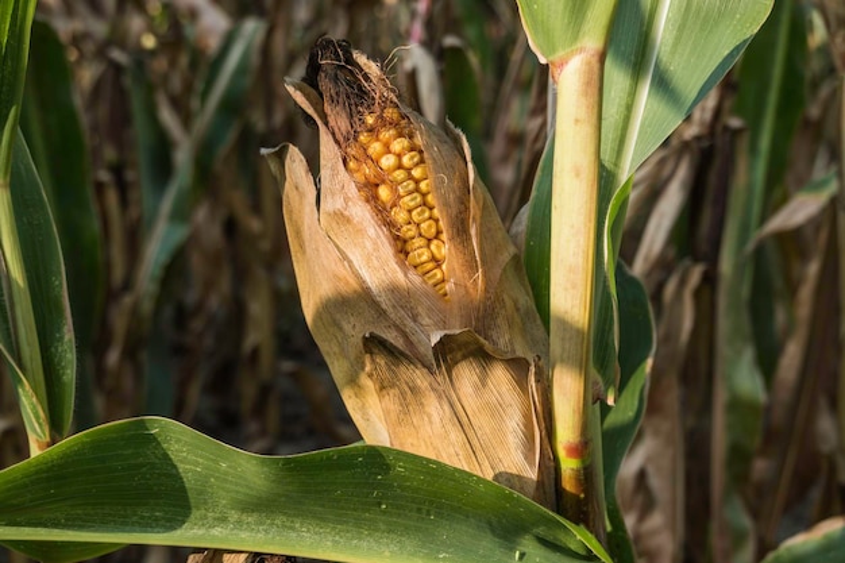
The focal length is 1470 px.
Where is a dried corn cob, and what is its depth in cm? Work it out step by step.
Position in the image: (382, 157)
Edges: (325, 38), (447, 295)
Apparent span = √((447 − 325)² + (295 − 38)²) = 284 px
Real span ≈ 12.3 cm
Depth = focal length × real span / apparent span = 1470 × 12.3 / 284 = 63.7 cm
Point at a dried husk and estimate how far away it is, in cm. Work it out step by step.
Position in the image: (408, 324)
Edges: (290, 81), (550, 506)
Apparent span = √((550 − 290)² + (506 − 81)²) = 498 px
Real span ≈ 21.0 cm
Depth = focal length × real span / apparent span = 1470 × 21.0 / 498 = 62.0 cm
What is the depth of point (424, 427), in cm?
62.2
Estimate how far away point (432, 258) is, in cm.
63.6
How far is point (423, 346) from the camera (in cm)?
61.7
